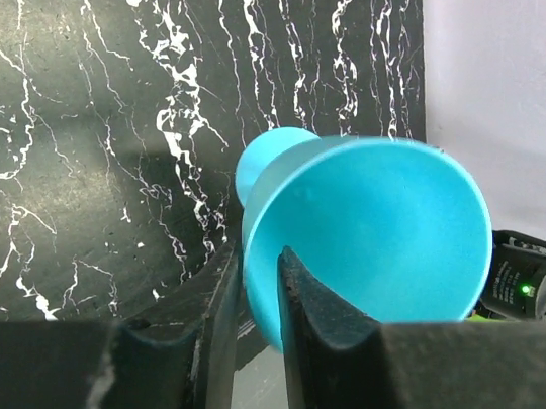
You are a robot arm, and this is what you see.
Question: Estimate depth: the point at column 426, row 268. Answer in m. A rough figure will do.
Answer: 0.16 m.

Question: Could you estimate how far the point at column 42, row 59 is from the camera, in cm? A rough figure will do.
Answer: 30 cm.

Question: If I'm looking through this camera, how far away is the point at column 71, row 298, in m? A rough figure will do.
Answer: 0.35 m.

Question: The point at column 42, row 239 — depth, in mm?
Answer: 321 mm.

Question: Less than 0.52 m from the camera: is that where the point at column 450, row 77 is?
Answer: Nope.

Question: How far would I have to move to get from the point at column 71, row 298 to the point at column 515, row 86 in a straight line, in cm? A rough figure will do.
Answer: 72 cm.

